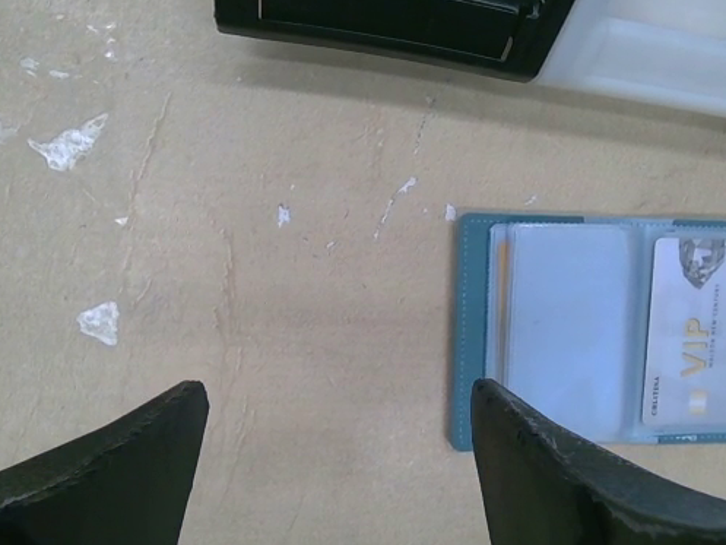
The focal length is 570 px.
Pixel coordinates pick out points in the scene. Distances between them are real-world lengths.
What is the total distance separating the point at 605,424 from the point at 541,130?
0.134 metres

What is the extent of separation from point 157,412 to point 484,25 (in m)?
0.168

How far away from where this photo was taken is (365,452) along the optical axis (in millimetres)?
246

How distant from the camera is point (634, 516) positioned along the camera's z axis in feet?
0.202

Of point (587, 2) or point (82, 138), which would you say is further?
point (82, 138)

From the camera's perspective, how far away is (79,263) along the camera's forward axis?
226mm

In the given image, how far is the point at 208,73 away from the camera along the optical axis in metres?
0.230

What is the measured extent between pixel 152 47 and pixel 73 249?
0.280ft

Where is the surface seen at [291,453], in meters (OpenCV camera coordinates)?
(-0.031, 0.078, 0.242)

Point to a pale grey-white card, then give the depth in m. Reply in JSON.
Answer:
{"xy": [704, 325], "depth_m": 0.254}

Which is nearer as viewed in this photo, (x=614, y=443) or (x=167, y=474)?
(x=167, y=474)

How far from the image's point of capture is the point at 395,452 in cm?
24.8

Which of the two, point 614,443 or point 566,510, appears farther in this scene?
point 614,443

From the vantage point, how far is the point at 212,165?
232 mm

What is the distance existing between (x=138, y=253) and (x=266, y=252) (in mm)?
51

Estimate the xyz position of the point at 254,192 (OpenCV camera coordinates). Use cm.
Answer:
(-4.4, -3.3, 23.5)

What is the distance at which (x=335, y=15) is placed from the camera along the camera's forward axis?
0.653 ft

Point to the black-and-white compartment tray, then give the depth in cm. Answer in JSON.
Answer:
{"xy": [682, 66], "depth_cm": 21.5}

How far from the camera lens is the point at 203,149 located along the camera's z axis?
9.09 inches
